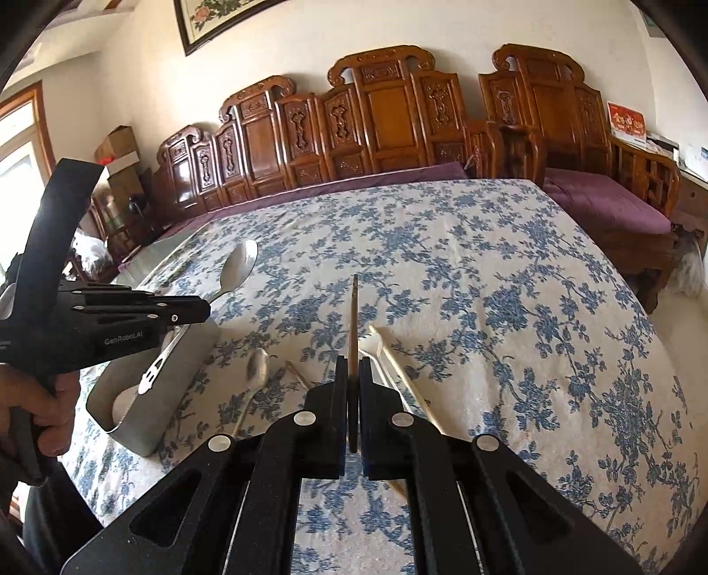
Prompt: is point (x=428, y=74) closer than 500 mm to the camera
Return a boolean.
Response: False

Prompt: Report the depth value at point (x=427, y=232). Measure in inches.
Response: 16.1 in.

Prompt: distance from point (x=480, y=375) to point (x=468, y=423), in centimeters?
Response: 4.6 cm.

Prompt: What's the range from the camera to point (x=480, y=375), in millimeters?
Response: 204 mm.

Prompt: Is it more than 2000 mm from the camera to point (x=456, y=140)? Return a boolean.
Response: False

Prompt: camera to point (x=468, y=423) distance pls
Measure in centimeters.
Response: 17.6 cm.

